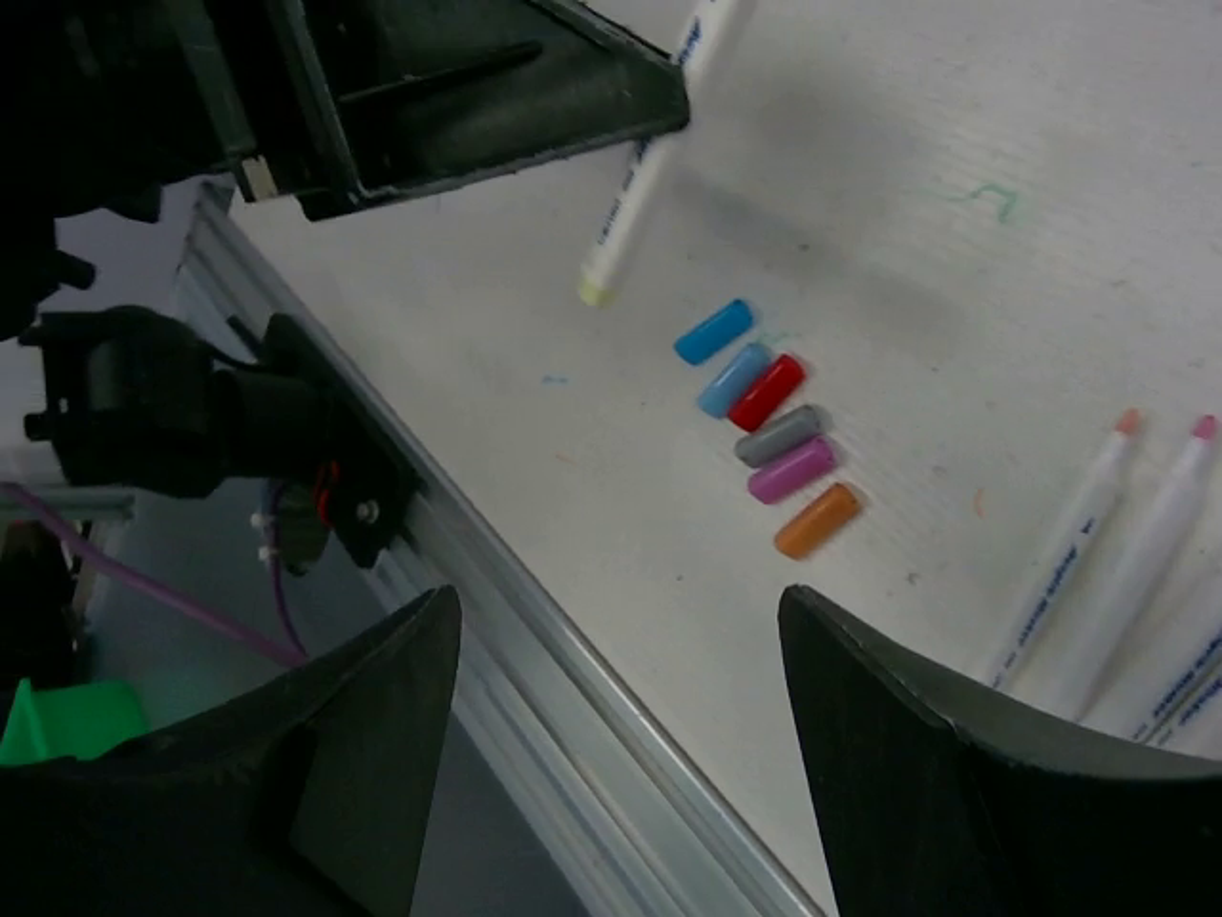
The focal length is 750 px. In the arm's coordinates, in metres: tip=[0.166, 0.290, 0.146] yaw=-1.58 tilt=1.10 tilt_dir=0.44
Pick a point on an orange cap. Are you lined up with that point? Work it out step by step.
Orange cap: pixel (837, 507)
Spot straight below the gripper: (885, 540)
Gap right in the picture: about -0.014 m
Gap up in the picture: about 0.011 m
Picture right, in the arm's axes = (cos(yaw), sin(yaw)) = (cos(-1.58), sin(-1.58)) = (-0.009, -1.000)
Picture up, in the arm's axes = (-sin(yaw), cos(yaw)) = (1.000, -0.009)
Move = gap right * picture right + gap up * picture up = -0.014 * (-0.009, -1.000) + 0.011 * (1.000, -0.009) = (0.011, 0.014) m
Target = tip + move = (0.166, 0.290) + (0.011, 0.014) = (0.177, 0.304) m
Distance to move = sqrt(0.011^2 + 0.014^2) = 0.018 m
Lined up (within 0.02 m)? 0.018 < 0.02, so yes
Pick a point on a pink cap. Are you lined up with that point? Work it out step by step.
Pink cap: pixel (812, 459)
Spot straight below the gripper: (885, 540)
Gap right in the picture: about -0.022 m
Gap up in the picture: about 0.028 m
Picture right, in the arm's axes = (cos(yaw), sin(yaw)) = (cos(-1.58), sin(-1.58)) = (-0.009, -1.000)
Picture up, in the arm's axes = (-sin(yaw), cos(yaw)) = (1.000, -0.009)
Move = gap right * picture right + gap up * picture up = -0.022 * (-0.009, -1.000) + 0.028 * (1.000, -0.009) = (0.028, 0.022) m
Target = tip + move = (0.166, 0.290) + (0.028, 0.022) = (0.194, 0.312) m
Distance to move = sqrt(0.028^2 + 0.022^2) = 0.036 m
Lined up (within 0.02 m)? 0.036 >= 0.02, so no
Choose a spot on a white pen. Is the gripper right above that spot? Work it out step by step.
White pen: pixel (1079, 524)
Spot straight below the gripper: (885, 540)
Gap right in the picture: about 0.058 m
Gap up in the picture: about 0.006 m
Picture right, in the arm's axes = (cos(yaw), sin(yaw)) = (cos(-1.58), sin(-1.58)) = (-0.009, -1.000)
Picture up, in the arm's axes = (-sin(yaw), cos(yaw)) = (1.000, -0.009)
Move = gap right * picture right + gap up * picture up = 0.058 * (-0.009, -1.000) + 0.006 * (1.000, -0.009) = (0.005, -0.058) m
Target = tip + move = (0.166, 0.290) + (0.005, -0.058) = (0.171, 0.232) m
Distance to move = sqrt(0.005^2 + (-0.058)^2) = 0.058 m
Lined up (within 0.02 m)? 0.058 >= 0.02, so no
